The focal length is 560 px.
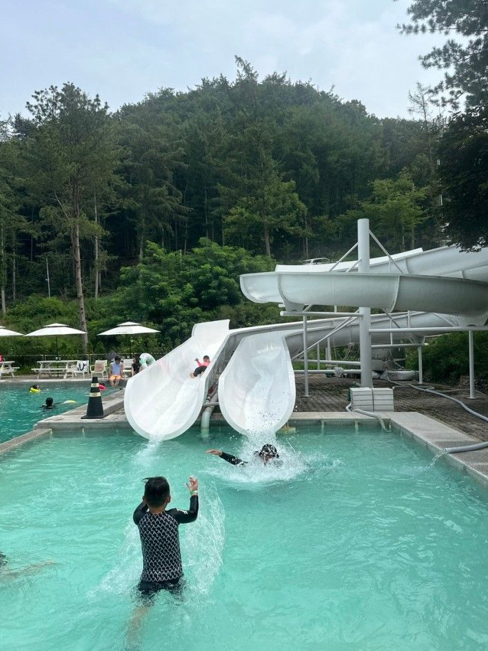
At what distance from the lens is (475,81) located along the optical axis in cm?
782

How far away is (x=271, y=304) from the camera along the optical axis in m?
26.1

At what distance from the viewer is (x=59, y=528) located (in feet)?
17.1

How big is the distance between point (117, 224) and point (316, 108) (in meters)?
16.5

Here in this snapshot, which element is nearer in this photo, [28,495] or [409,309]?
[28,495]

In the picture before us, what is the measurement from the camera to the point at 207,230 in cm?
3807

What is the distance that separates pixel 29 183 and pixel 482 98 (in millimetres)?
21341

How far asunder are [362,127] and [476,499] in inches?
1584

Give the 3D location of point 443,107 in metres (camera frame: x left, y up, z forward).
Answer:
(-2.96, 3.23, 8.26)

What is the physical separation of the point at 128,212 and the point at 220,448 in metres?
31.7

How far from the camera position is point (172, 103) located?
159 ft

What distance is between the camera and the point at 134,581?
12.8 feet

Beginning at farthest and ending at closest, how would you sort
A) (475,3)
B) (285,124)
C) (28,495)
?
1. (285,124)
2. (475,3)
3. (28,495)

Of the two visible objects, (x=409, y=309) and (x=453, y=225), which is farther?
(x=409, y=309)

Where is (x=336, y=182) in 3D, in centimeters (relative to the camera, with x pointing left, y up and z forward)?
(-626, 970, 3790)

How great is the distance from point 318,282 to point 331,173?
1186 inches

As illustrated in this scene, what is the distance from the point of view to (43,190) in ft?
81.8

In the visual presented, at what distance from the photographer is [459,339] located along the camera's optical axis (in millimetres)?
14352

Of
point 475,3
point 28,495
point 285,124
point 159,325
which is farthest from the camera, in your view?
point 285,124

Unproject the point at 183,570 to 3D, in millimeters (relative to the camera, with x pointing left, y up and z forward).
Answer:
(415, -1670, 3813)

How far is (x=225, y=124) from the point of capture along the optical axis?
129ft

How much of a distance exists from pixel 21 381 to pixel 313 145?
27103 mm
